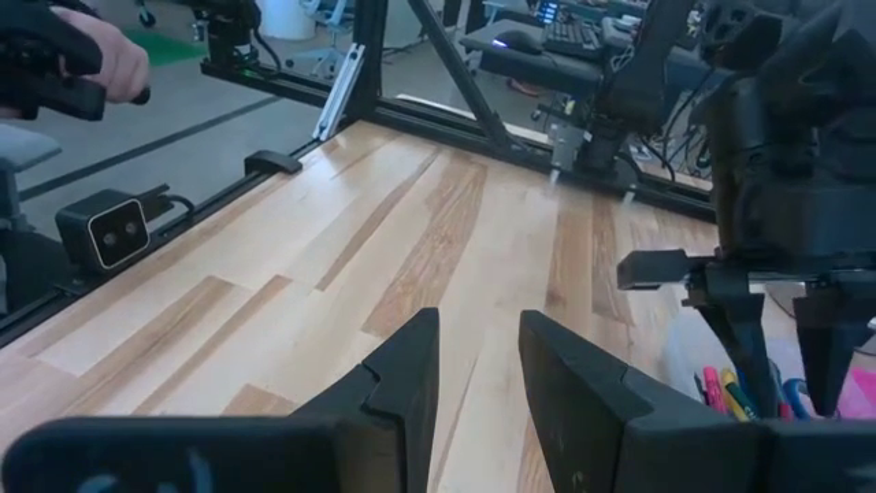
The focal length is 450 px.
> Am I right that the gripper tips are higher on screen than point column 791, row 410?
Yes
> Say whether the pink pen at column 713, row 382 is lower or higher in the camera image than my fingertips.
Lower
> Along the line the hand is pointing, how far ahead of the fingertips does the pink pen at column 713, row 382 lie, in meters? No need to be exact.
Approx. 0.18 m
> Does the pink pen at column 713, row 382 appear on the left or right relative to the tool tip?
Right
